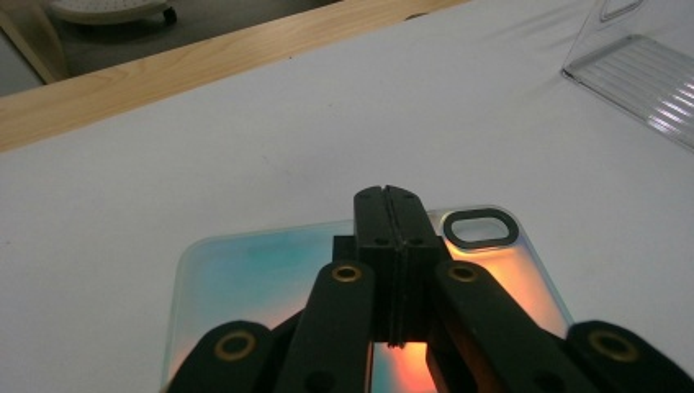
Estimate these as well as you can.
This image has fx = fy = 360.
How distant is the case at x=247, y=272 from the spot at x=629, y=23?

31.6 cm.

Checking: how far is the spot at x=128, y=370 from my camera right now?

13.0 cm.

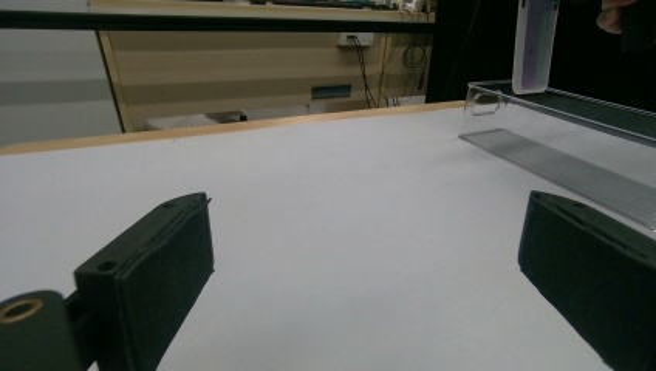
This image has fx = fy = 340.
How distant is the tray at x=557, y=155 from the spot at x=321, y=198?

26.1 cm.

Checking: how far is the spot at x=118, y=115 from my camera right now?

127.5 cm.

